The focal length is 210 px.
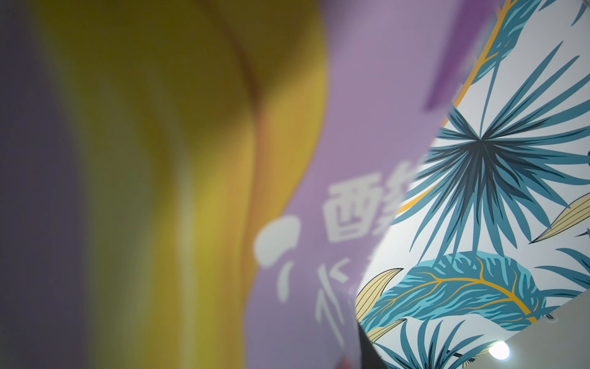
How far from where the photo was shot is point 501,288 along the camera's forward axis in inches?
22.25

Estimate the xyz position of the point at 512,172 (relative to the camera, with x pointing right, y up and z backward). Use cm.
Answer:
(53.2, 2.0, -49.3)

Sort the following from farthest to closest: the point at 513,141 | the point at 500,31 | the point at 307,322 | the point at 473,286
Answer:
the point at 473,286
the point at 513,141
the point at 500,31
the point at 307,322

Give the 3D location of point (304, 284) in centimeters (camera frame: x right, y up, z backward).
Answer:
(0.5, -3.7, -8.0)

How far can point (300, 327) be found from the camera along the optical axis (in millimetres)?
76

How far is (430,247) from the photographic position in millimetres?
551

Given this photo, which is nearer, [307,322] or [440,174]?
[307,322]

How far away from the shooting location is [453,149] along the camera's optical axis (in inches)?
19.32

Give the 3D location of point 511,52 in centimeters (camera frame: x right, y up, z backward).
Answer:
(46.7, 25.4, -43.6)

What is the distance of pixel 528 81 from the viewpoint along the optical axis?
447 mm

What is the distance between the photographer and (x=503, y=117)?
46.7cm

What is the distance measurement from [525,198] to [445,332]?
1.340 ft

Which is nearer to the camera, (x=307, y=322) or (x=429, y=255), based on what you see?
(x=307, y=322)

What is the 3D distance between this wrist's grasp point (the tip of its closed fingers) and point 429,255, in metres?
0.608

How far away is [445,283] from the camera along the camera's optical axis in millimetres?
571

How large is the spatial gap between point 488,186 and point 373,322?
460 mm

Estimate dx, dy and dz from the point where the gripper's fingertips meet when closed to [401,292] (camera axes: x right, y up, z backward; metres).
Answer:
(0.315, -0.244, -0.492)

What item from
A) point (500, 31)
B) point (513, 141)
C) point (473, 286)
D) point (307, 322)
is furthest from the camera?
point (473, 286)

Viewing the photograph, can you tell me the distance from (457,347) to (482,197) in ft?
1.437

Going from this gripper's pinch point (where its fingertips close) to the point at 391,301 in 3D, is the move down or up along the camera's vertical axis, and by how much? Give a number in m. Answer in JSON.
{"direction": "down", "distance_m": 0.270}

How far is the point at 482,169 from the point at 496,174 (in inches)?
1.46

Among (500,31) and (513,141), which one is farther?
(513,141)

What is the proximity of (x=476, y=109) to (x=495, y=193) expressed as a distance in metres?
0.202

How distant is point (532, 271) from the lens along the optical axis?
0.549 m

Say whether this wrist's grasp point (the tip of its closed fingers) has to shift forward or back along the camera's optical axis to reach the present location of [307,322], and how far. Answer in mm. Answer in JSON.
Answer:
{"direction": "back", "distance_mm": 22}

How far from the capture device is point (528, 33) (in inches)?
16.74

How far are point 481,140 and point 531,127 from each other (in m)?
0.106
